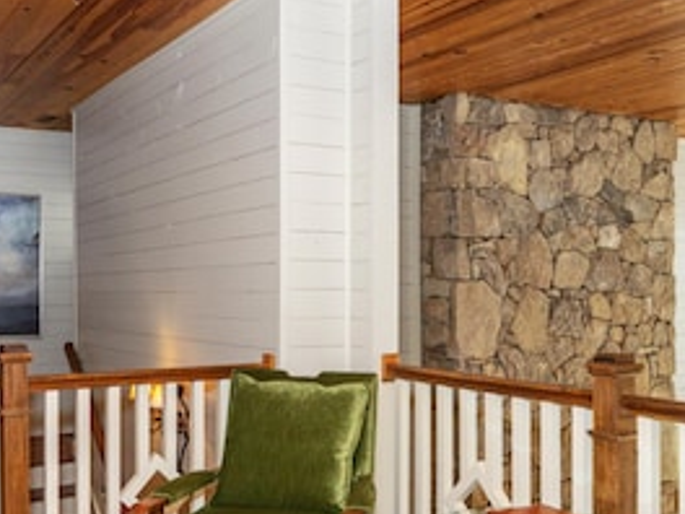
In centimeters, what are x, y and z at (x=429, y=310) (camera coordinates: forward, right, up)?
(580, 56, -36)

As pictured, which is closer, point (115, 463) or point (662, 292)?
point (115, 463)

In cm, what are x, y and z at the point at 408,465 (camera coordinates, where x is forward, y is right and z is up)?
(371, 28, -90)

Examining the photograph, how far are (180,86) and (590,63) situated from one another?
7.81 ft

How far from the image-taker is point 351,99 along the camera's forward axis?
12.6 feet

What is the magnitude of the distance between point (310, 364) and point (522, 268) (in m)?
2.65

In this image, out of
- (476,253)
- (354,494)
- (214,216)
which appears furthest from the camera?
(476,253)

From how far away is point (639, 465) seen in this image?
9.19 ft

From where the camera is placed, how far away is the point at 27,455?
318 cm

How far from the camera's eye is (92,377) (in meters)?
3.31

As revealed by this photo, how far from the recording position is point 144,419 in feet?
11.3

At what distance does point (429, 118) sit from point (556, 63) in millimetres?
1084

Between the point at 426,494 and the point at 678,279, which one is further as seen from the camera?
the point at 678,279

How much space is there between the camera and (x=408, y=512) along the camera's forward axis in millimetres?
3708

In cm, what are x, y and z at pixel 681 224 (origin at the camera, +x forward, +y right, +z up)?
(751, 280, 25)

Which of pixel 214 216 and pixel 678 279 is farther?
pixel 678 279

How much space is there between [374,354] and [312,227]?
610 mm

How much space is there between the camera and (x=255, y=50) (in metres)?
3.85

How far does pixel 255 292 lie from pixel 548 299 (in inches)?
114

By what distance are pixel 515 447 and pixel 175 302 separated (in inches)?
86.8

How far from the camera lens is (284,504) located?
10.2 feet

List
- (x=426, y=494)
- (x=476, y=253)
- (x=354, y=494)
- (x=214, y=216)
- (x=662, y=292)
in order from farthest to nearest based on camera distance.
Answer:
(x=662, y=292), (x=476, y=253), (x=214, y=216), (x=426, y=494), (x=354, y=494)

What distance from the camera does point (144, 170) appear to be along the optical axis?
16.7 feet
